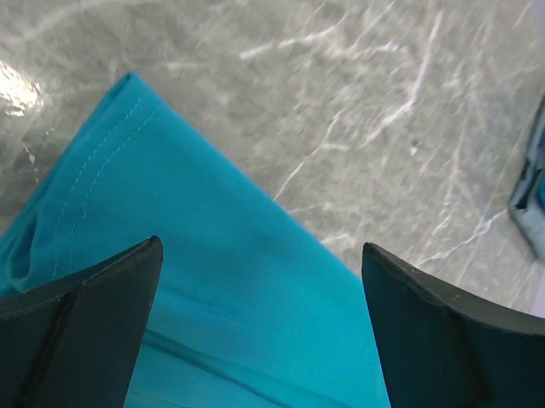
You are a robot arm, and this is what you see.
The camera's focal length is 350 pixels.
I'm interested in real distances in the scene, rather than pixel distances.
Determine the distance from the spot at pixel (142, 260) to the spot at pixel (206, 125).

Approx. 0.087 metres

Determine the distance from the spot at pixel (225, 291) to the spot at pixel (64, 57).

Approx. 0.142 metres

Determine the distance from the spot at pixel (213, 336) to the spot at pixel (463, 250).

Approx. 0.349 metres

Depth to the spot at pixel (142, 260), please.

Approx. 0.128 metres

